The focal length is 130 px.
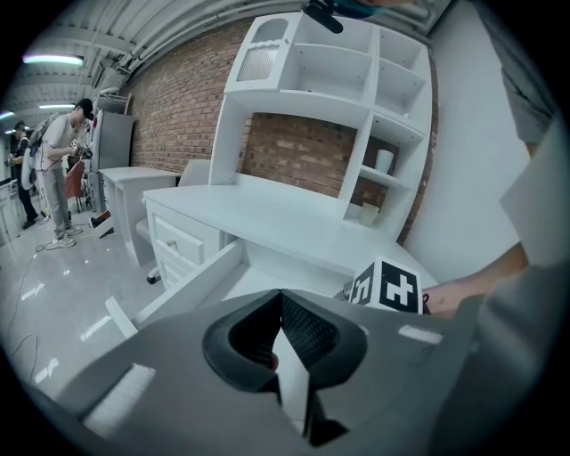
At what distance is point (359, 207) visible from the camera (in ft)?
2.37

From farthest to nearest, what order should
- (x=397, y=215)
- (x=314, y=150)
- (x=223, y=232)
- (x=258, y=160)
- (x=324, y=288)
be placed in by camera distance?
1. (x=258, y=160)
2. (x=314, y=150)
3. (x=397, y=215)
4. (x=324, y=288)
5. (x=223, y=232)

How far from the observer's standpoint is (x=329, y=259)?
10.07 inches

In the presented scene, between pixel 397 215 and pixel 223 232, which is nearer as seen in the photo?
pixel 223 232

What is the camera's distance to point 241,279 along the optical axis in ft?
1.04

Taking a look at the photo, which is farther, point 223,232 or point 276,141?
point 276,141

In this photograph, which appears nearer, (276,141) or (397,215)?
(397,215)

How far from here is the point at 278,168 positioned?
847 mm

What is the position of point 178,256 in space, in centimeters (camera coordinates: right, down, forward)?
(-34.9, 10.3, 37.4)

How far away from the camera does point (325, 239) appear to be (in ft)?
1.13

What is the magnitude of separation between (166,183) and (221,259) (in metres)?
1.09

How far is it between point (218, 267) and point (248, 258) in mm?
110

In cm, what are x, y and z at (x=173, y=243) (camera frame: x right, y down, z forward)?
(-34.9, 5.5, 35.4)

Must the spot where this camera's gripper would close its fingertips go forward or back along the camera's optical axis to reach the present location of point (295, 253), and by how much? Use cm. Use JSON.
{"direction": "forward", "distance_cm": 14.9}

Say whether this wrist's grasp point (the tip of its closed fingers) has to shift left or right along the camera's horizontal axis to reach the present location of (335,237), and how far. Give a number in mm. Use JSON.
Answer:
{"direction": "right", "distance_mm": 142}

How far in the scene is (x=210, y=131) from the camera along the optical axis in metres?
0.86

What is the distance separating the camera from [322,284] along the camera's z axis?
33.0 centimetres

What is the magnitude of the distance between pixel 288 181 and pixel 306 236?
0.62 m

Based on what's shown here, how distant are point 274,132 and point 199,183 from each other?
0.68 m

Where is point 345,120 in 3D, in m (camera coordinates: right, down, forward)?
(0.321, -0.550, 0.554)

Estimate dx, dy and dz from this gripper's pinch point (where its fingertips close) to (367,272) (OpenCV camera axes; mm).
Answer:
(89, 1, 25)

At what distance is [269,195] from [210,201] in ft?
1.20

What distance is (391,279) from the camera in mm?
110

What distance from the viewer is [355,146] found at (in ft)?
1.88

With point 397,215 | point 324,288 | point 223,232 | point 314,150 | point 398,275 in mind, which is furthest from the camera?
point 314,150

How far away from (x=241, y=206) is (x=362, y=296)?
1.378ft

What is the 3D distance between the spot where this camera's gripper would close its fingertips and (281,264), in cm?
23.6
